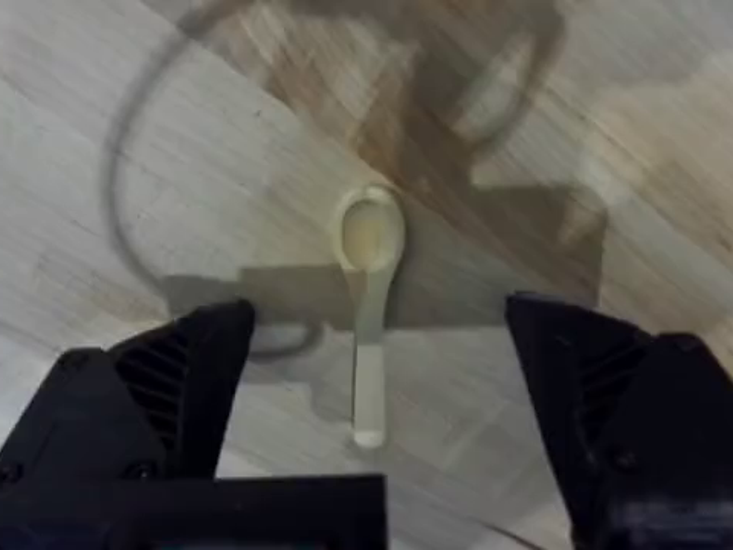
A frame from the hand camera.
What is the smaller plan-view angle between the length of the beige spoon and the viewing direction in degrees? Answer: 1
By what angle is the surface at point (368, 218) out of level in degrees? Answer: 11
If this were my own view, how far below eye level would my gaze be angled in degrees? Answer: 64
